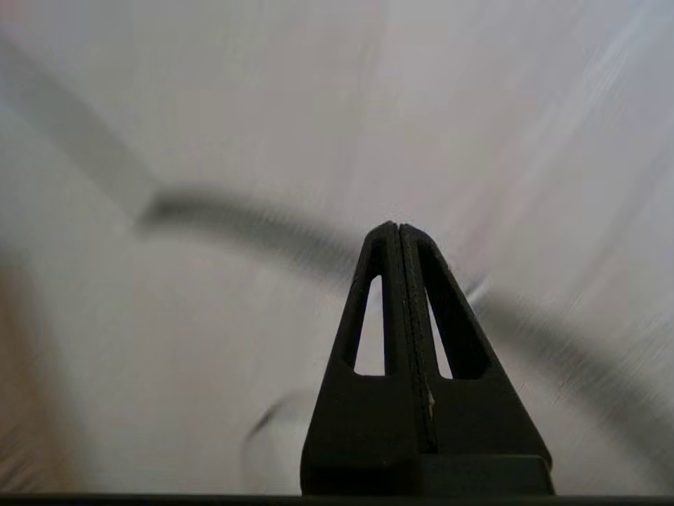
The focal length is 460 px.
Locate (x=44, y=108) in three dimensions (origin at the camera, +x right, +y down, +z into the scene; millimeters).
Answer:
(-276, -136, 443)

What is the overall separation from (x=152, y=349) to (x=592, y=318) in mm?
489

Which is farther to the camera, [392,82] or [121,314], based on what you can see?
[121,314]

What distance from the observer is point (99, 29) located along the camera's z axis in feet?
1.248

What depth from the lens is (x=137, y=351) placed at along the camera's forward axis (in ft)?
1.921

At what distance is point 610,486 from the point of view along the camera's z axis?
423 millimetres

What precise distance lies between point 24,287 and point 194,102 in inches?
15.56

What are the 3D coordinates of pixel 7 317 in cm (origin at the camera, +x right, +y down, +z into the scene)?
(-42.4, 8.3, 60.1)

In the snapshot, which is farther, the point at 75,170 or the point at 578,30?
the point at 75,170

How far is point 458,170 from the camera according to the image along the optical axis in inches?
13.08

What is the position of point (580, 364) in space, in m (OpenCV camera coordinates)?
(0.206, 0.094, 0.374)

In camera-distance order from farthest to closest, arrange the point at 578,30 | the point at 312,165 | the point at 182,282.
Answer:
the point at 182,282 > the point at 312,165 > the point at 578,30

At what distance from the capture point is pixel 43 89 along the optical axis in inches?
17.00

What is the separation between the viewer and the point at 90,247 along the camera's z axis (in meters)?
0.519

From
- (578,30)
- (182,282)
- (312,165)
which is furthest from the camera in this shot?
(182,282)

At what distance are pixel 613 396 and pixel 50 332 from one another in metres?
0.677

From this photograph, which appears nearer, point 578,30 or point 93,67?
point 578,30

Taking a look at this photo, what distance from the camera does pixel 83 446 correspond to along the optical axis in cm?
76.2

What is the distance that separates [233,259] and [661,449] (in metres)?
0.429

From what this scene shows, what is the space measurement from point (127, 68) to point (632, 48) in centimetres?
37.4

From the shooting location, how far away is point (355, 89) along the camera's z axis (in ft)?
1.084

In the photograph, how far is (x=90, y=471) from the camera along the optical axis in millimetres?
782

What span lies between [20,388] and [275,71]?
575 millimetres
